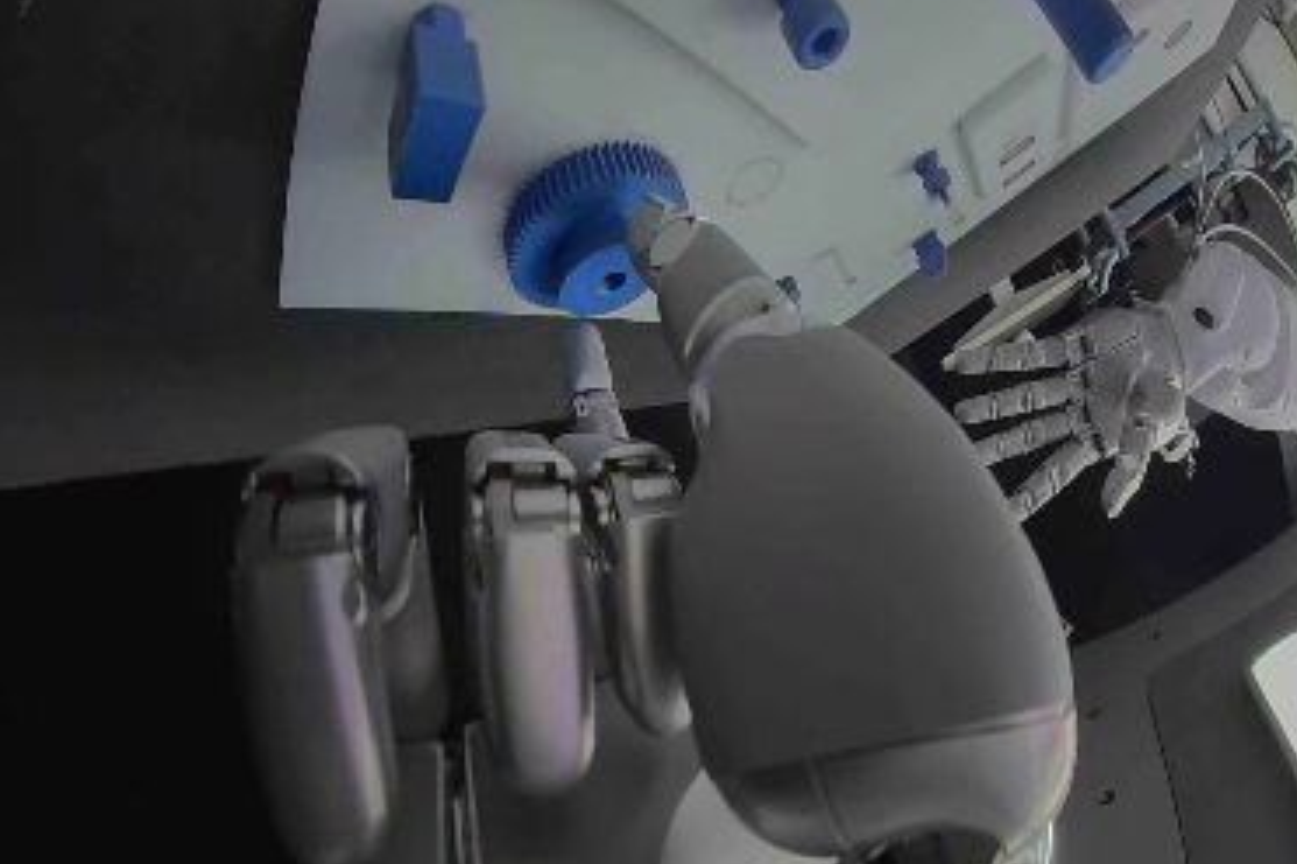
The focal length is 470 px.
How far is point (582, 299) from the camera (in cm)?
14.1
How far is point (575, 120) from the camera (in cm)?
11.0
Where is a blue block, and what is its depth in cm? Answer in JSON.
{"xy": [435, 106], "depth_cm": 6.3}
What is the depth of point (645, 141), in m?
0.127
